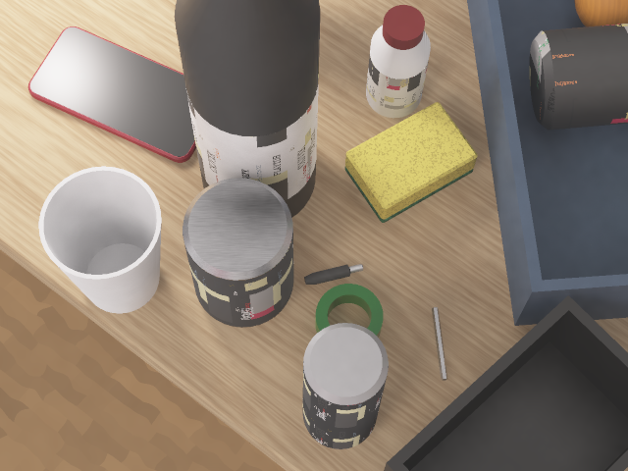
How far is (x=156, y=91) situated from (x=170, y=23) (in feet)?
0.225

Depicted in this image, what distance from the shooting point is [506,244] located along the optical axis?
0.935 meters

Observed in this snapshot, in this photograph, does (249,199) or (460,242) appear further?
(460,242)

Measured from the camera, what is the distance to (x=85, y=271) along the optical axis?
933mm

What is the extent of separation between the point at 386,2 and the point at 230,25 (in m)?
0.339

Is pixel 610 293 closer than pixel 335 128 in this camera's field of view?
Yes

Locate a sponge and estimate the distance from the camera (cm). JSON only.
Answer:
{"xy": [410, 162], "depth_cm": 94.4}

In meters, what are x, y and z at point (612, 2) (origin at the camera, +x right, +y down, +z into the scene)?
(0.229, -0.179, 0.963)

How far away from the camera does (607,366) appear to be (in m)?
0.865

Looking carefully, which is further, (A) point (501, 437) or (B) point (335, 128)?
(B) point (335, 128)

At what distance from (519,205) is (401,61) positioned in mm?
137

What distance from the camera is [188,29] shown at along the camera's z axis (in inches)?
29.07

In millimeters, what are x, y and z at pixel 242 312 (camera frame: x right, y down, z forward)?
(-50, 55, 888)

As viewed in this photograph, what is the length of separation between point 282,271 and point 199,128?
0.112 meters

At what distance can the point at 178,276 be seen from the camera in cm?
93.9

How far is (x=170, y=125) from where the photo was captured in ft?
3.206

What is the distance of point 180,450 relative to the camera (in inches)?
64.68

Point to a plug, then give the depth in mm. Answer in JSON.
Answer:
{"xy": [332, 274], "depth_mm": 931}

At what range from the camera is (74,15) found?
1.023 metres
